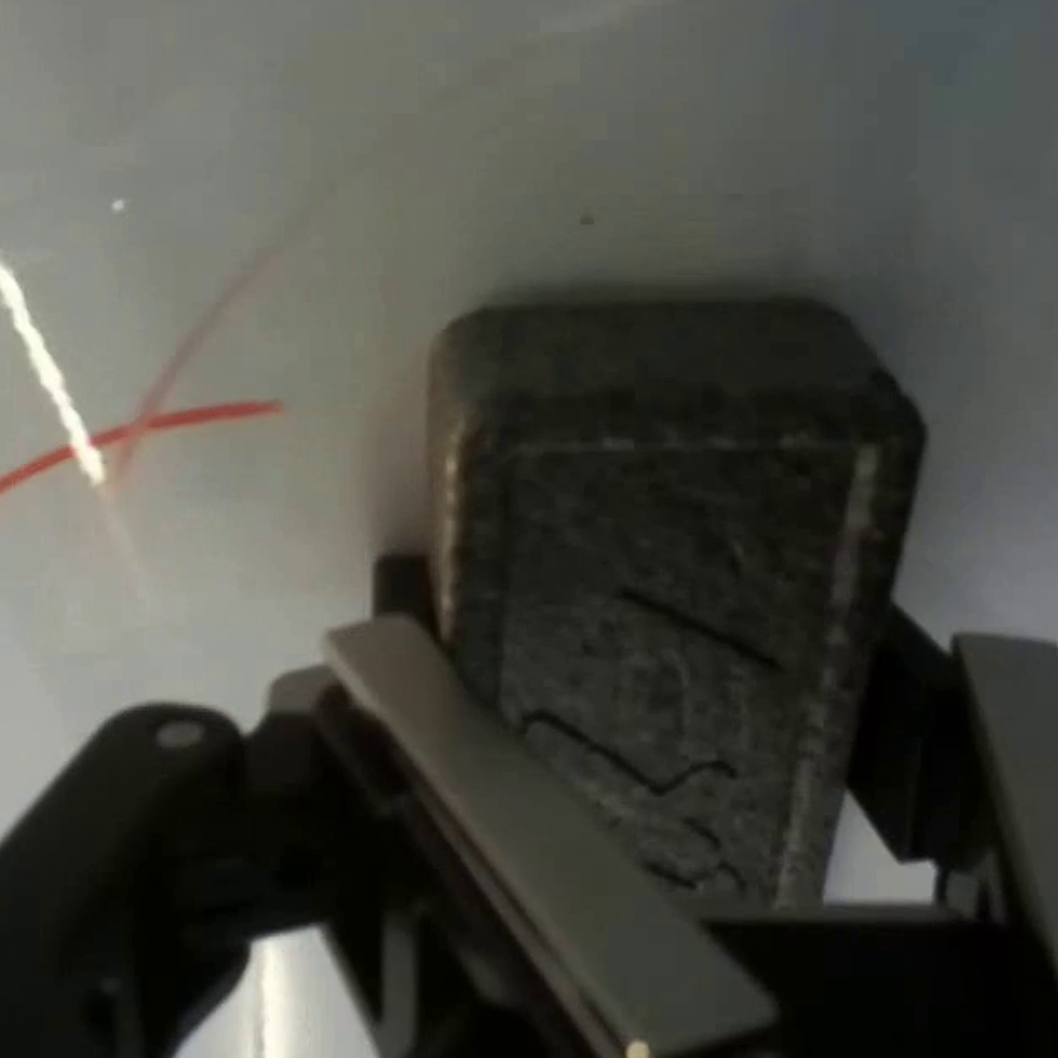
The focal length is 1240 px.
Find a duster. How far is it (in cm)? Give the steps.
Pixel: (679, 571)
Edge pixels: (433, 596), (889, 604)
Size in the image = √((889 − 433)² + (604 − 596)²) = 456 px
Physical size ≈ 4.8 cm
Distance from the camera = focal length × physical size ÷ size in the image = 1240 × 4.8 ÷ 456 = 13.1 cm
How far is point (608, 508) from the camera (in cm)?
12.8
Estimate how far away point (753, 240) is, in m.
0.151
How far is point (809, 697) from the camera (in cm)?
13.6
